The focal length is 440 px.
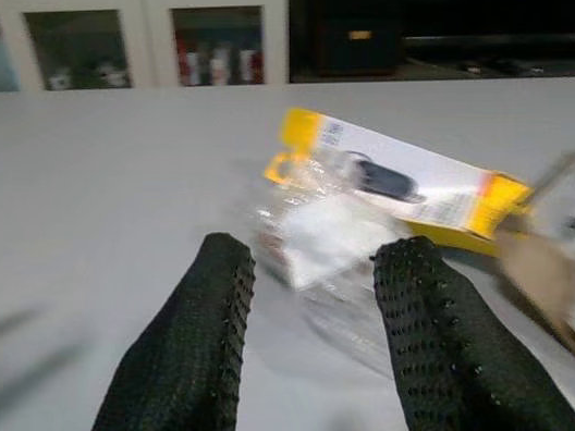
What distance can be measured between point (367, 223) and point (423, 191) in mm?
109

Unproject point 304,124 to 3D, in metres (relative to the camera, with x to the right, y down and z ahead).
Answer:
(0.014, -0.073, 0.357)

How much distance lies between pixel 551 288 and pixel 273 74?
101.3 centimetres

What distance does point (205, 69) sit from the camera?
1188mm

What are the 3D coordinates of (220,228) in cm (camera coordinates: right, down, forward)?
(-5.2, 1.0, 34.5)

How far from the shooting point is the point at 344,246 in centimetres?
23.9

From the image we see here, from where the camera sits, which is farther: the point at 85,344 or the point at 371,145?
the point at 371,145

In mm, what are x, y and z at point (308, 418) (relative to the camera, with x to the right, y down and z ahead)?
(10, 93, 202)

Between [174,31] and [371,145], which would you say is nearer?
[371,145]

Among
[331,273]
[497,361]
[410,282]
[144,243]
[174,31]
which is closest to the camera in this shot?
[497,361]

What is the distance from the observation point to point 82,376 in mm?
223

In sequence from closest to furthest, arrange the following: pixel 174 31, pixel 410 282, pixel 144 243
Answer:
pixel 410 282
pixel 144 243
pixel 174 31

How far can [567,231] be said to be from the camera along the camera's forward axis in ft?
1.067

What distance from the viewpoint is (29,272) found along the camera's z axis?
0.299 m

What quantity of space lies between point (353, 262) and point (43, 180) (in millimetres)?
347

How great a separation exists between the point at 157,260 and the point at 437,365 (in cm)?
26.6

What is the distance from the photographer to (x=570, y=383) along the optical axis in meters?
0.217

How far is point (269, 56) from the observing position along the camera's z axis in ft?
3.703

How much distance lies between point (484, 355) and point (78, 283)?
0.281m

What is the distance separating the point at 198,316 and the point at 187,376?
10 mm

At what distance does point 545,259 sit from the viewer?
256 mm

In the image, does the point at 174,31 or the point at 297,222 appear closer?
the point at 297,222

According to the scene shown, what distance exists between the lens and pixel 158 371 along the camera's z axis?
6.0 centimetres
